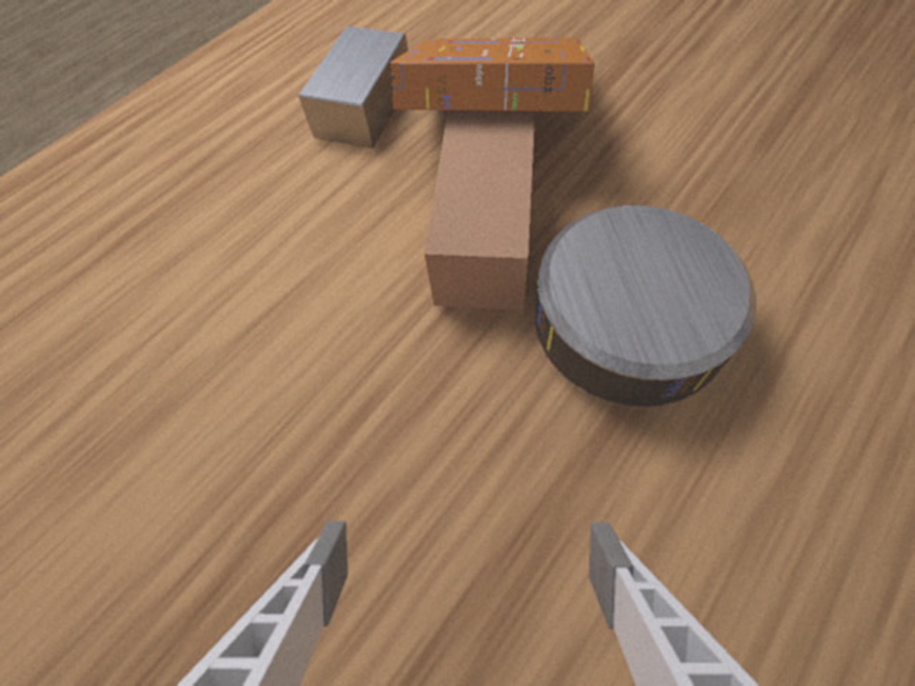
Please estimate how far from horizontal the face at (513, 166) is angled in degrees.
0 degrees
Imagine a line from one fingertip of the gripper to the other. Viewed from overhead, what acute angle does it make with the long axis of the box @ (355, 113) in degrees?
73 degrees
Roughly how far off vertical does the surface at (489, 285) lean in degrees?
0 degrees
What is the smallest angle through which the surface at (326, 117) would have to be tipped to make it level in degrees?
90 degrees
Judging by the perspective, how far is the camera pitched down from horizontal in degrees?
61 degrees
